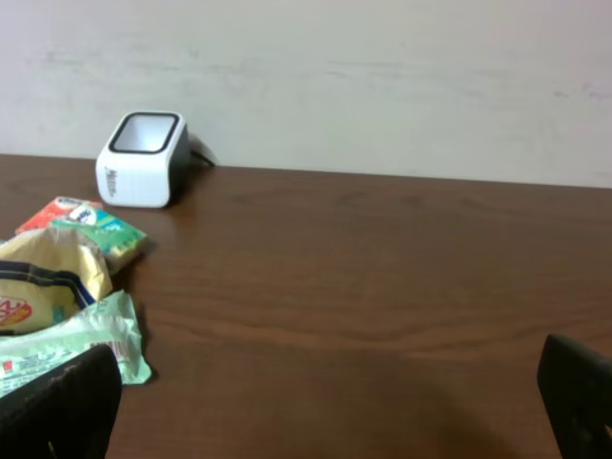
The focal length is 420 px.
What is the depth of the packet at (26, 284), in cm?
29.7
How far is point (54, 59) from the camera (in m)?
0.558
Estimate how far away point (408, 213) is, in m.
0.503
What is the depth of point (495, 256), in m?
0.428
